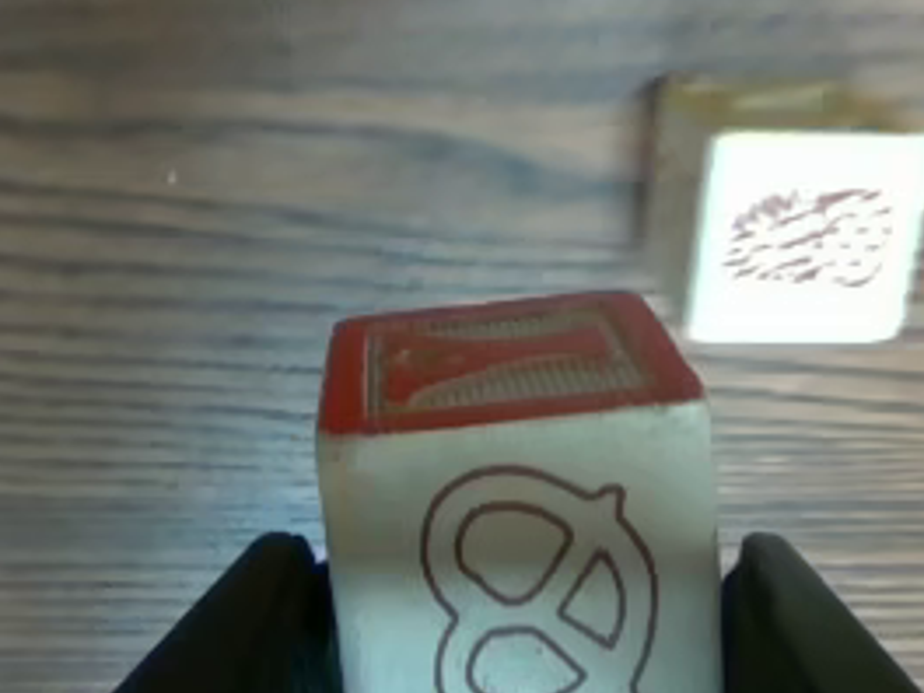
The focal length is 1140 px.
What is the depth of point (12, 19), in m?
0.163
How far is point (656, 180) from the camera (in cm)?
17.9
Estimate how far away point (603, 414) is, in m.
0.086
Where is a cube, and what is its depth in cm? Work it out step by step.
Pixel: (512, 425)
Opposite edges: (331, 562), (714, 522)
Apparent span = √((714 − 331)² + (562 − 522)²) = 385 px
Physical span ≈ 2.9 cm
Distance from the camera = focal length × physical span ÷ apparent span = 1140 × 2.9 ÷ 385 = 8.6 cm
